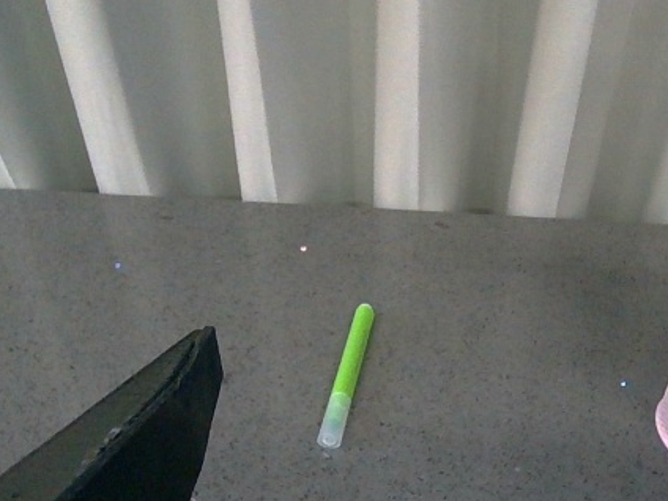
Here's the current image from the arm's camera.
Query: Lateral offset direction of the green marker relative to the TCP: left or right?
Result: Left.
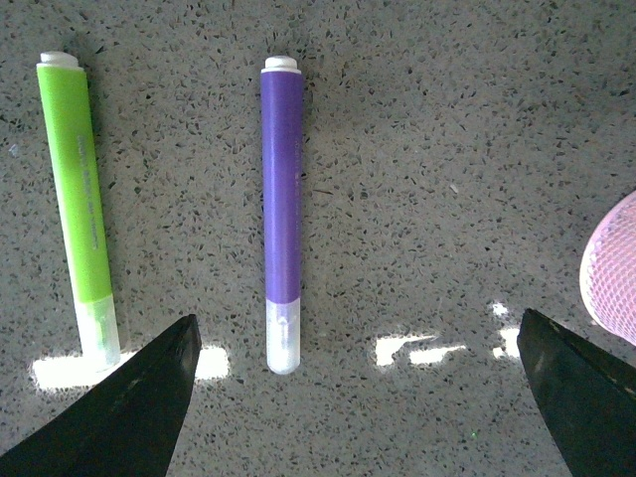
Query: Lateral offset direction of the green marker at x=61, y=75 relative to the TCP: left or right?
Result: Left.
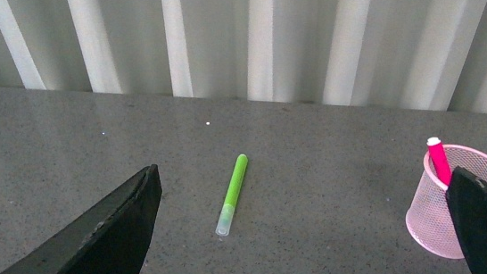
Query: Lateral offset direction of the green marker relative to the TCP: left or right?
Result: Left.
